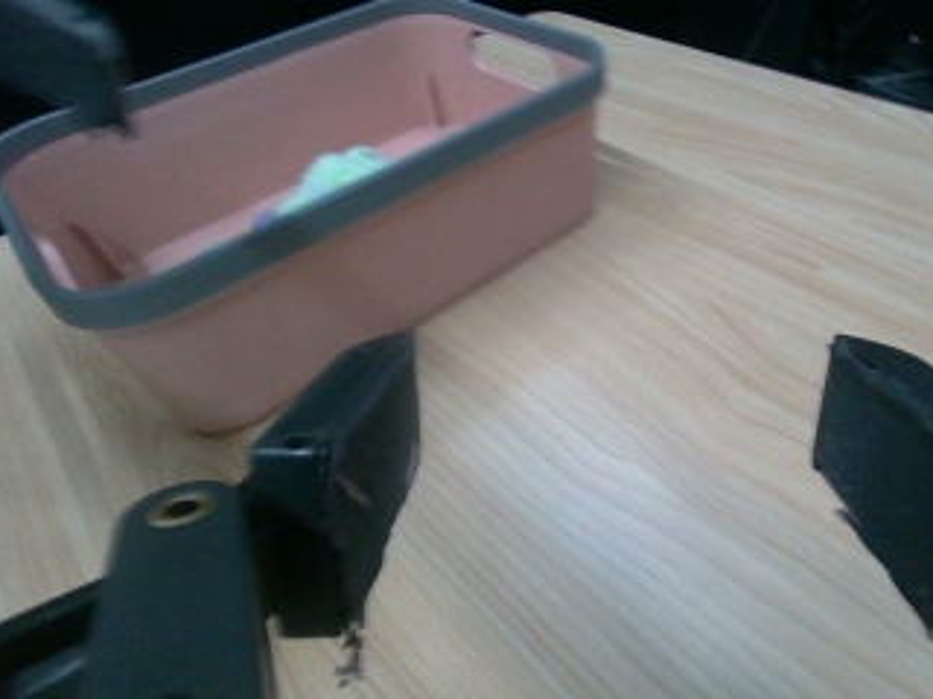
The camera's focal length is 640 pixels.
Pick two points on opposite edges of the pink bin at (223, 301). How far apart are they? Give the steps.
Physical size ≈ 23.9 cm
Edges: (51, 304), (593, 114)
Apparent size = sqrt((593 - 51)^2 + (304 - 114)^2) = 574 px
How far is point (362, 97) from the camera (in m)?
0.421
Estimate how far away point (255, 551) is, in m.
0.063
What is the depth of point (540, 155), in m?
0.308
